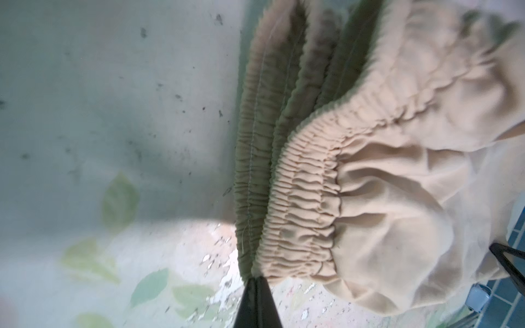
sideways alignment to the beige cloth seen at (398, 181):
0.083 metres to the right.
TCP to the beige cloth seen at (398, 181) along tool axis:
0.031 metres.
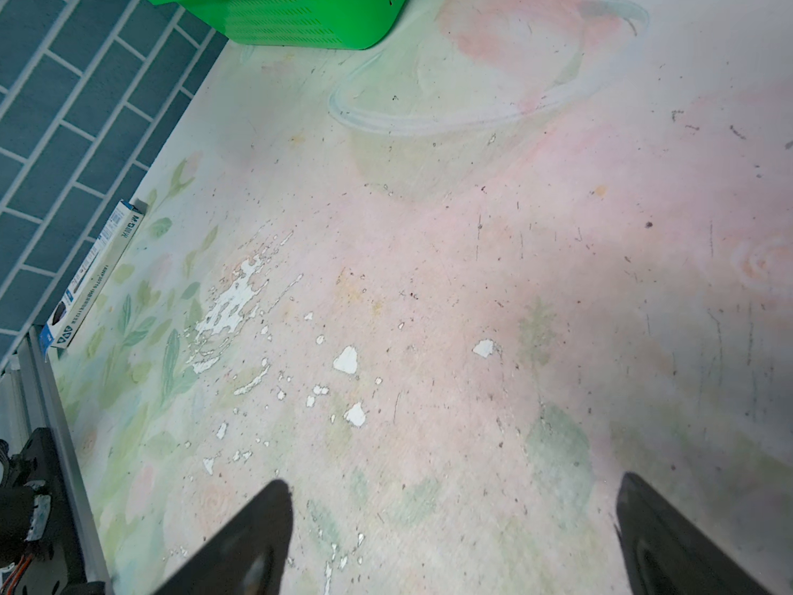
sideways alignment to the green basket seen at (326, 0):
0.095 metres to the left.
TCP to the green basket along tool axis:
0.303 metres.
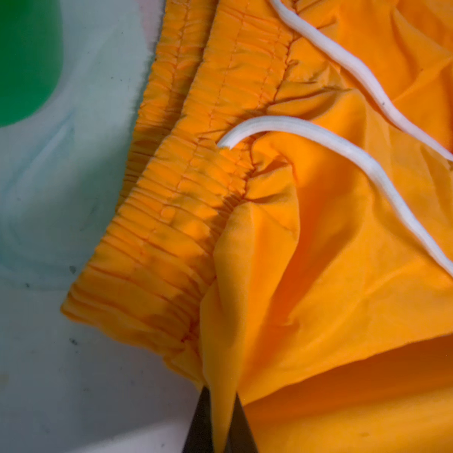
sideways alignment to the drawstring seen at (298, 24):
0.045 metres to the right.
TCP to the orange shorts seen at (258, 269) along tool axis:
0.037 metres.
